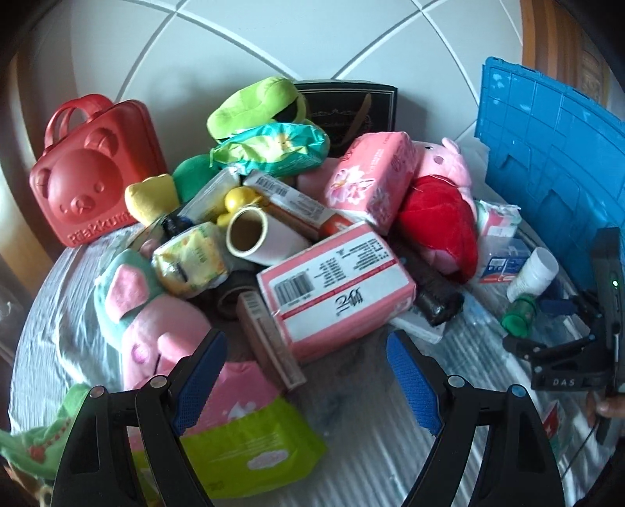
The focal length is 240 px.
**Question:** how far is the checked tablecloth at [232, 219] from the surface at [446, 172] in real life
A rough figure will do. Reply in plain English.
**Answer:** I don't see the checked tablecloth anywhere in the frame.

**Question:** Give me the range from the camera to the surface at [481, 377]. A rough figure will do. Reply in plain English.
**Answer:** The surface at [481, 377] appears at a camera distance of 176 millimetres.

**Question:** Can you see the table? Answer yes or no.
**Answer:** yes

